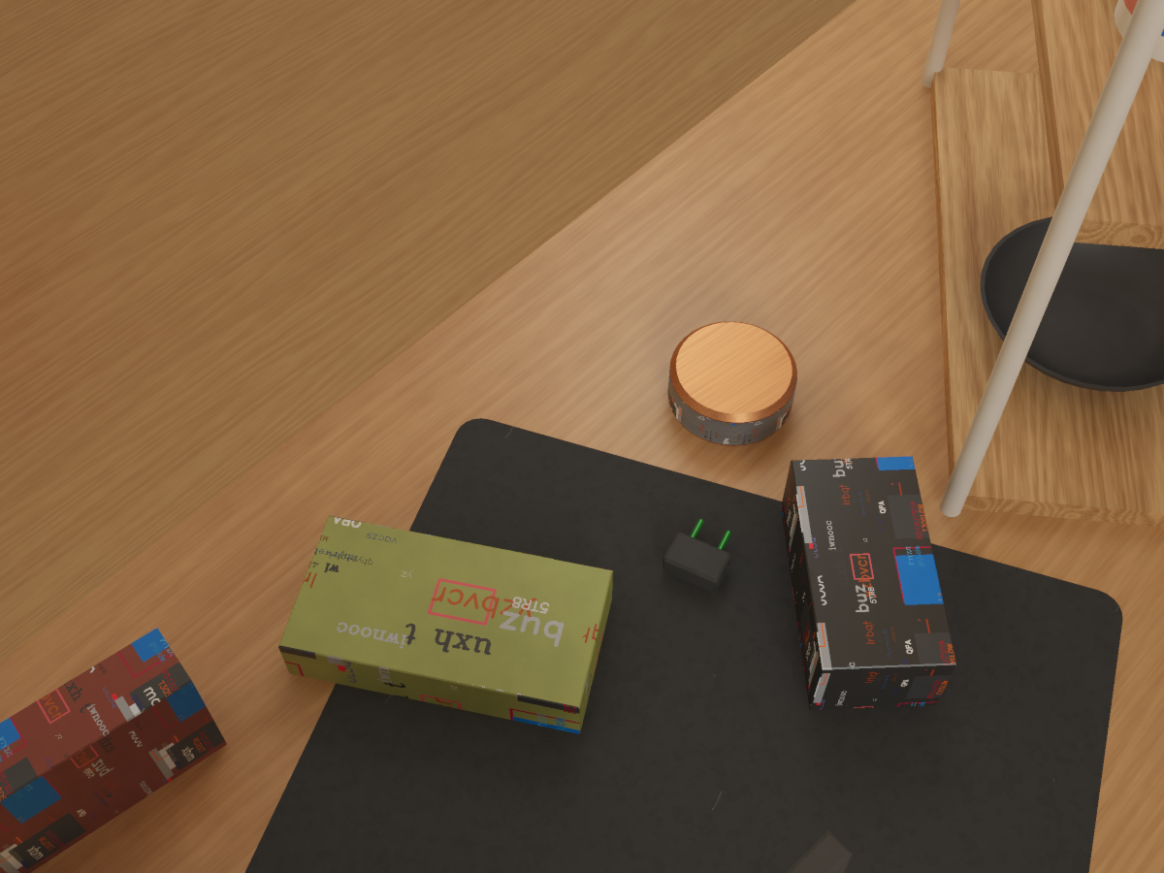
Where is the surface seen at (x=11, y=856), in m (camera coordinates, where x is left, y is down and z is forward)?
(0.305, 0.225, 0.741)

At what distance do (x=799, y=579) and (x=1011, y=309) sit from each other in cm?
27.2

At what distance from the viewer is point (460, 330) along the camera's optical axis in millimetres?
984

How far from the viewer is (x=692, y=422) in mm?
917

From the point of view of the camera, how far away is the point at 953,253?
1.002m

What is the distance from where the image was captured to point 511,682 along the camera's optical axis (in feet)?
2.585

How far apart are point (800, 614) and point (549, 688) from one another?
16.2 cm

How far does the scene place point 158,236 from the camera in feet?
7.591

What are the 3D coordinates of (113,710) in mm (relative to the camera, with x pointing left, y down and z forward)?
(245, 144, 725)

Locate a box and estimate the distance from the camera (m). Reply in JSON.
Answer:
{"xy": [864, 584], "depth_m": 0.802}

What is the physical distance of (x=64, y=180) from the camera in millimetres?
2388

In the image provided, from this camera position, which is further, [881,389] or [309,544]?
[881,389]

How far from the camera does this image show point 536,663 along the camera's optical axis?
794mm

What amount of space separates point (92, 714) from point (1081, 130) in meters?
0.595

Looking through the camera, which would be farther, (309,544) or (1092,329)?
(1092,329)

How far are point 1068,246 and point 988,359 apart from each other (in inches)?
10.54

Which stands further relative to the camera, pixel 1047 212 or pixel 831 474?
pixel 1047 212

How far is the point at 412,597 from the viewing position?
0.819m
